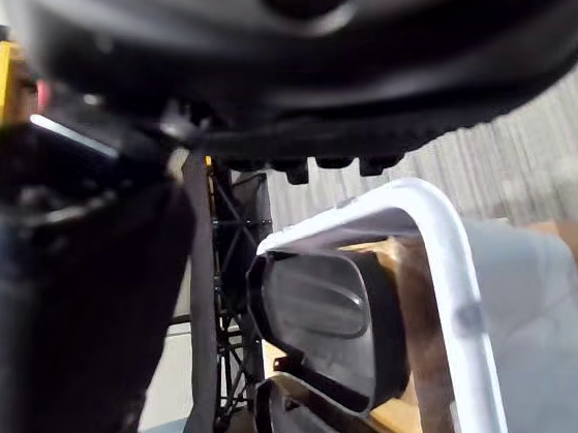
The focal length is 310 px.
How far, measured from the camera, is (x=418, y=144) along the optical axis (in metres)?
0.072

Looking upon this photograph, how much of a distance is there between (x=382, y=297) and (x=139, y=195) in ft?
0.817

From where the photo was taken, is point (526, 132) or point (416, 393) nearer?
point (416, 393)

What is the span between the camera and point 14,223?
0.132 feet

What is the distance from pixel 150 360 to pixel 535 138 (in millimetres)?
789

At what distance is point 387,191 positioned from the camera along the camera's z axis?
25.6 cm

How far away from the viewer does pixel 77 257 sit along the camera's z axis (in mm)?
46

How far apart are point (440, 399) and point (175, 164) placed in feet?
0.916

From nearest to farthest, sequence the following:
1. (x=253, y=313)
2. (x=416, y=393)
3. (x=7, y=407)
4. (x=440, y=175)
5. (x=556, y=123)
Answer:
1. (x=7, y=407)
2. (x=416, y=393)
3. (x=253, y=313)
4. (x=556, y=123)
5. (x=440, y=175)

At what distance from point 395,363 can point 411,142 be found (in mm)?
248

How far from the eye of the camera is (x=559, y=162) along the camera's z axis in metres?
0.598

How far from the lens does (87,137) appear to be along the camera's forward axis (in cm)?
5.5

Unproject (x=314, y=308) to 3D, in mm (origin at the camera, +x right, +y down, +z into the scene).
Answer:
(29, 103, 344)

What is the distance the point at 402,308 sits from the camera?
0.263 meters

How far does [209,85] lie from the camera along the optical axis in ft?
0.167

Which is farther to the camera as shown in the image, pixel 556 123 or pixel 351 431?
pixel 556 123

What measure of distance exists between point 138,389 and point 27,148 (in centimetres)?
5.0

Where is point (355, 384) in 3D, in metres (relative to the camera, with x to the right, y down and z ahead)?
(0.062, 0.158, 0.288)

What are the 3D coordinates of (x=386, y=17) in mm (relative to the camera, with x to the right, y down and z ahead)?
(14, -28, 45)

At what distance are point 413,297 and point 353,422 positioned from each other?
0.136m

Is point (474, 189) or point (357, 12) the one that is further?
point (474, 189)

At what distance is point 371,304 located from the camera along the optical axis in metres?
0.264

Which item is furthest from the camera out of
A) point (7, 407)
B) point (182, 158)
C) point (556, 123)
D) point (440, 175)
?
point (440, 175)
